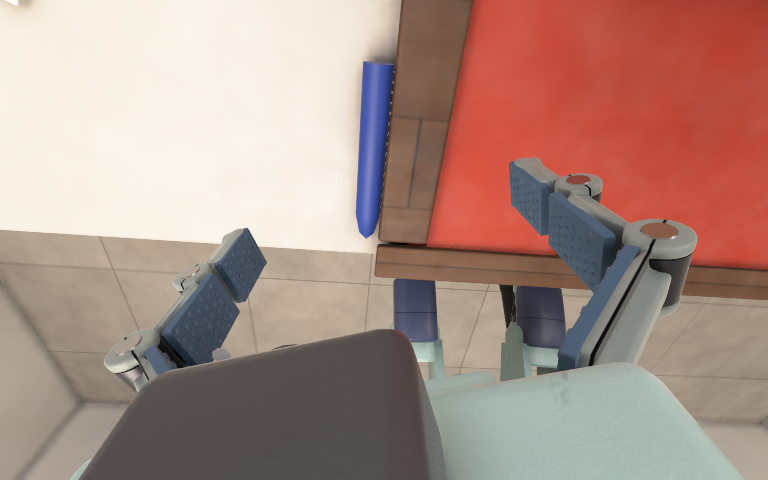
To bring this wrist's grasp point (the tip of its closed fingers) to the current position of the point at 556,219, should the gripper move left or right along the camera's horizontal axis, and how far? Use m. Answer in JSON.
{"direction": "right", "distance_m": 0.068}

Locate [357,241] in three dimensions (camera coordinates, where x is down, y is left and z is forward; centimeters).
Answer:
(0.2, 2.8, 34.2)

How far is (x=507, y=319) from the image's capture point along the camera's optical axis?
0.759 metres

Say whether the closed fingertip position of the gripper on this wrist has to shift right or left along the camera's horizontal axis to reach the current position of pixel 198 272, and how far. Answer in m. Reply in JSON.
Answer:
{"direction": "left", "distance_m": 0.078}

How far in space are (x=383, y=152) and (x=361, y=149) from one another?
0.062 feet

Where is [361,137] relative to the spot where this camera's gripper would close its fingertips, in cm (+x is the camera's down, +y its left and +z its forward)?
(-7.3, 1.6, 9.7)

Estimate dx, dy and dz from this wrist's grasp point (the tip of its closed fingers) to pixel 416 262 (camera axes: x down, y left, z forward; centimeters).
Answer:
(3.6, -3.7, 16.2)

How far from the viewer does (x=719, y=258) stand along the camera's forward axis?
0.351 metres

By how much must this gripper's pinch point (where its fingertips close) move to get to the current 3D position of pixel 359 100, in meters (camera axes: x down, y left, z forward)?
(-0.104, 0.018, 0.098)

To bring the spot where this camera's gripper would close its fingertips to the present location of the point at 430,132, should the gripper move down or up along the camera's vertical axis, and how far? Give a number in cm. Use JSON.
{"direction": "up", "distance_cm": 7.6}

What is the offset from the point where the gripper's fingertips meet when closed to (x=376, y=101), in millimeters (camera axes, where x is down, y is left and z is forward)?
(-94, 3, 77)

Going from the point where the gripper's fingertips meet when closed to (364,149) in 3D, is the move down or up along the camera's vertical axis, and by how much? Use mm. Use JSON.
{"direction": "up", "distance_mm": 63}

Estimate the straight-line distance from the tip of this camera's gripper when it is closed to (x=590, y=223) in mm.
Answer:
98

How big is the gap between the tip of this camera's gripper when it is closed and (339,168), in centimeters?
14.4

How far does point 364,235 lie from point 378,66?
0.150m

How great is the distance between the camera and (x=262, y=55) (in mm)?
251

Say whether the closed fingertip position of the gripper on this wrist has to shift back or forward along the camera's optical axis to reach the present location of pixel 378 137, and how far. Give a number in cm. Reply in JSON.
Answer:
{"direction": "forward", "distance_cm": 9.3}

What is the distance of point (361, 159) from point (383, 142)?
2.4 centimetres

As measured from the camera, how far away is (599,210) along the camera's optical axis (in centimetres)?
10.8

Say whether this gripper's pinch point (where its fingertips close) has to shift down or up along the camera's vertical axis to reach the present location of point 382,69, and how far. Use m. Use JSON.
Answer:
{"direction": "up", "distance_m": 0.113}
